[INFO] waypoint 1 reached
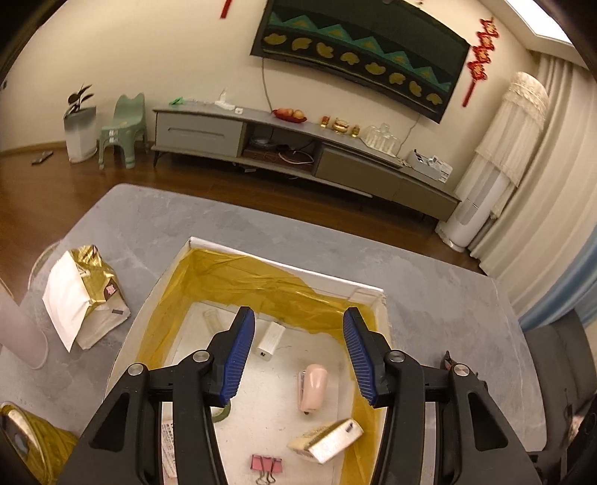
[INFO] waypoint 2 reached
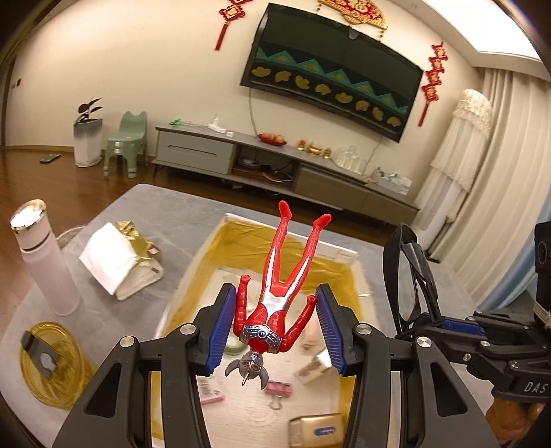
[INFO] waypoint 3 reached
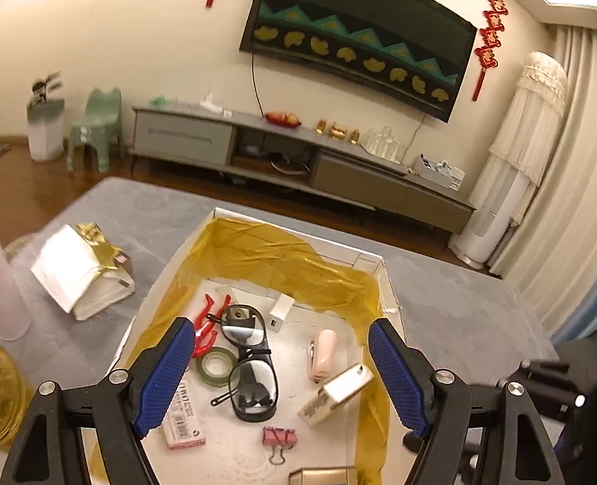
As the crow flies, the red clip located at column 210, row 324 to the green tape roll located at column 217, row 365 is 0.05 m.
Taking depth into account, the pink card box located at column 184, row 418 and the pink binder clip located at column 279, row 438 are 0.09 m apart.
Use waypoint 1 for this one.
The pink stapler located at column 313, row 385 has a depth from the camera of 0.22 m.
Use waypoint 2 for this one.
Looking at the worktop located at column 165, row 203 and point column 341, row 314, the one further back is the worktop located at column 165, row 203.
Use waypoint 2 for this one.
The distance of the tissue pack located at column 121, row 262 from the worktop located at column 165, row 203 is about 0.28 m.
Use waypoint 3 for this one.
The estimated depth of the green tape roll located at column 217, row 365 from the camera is 0.27 m.
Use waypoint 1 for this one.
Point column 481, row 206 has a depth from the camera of 1.37 m.
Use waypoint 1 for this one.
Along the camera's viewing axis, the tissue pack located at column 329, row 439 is 0.15 m out.
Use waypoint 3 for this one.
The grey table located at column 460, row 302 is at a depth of 0.53 m.
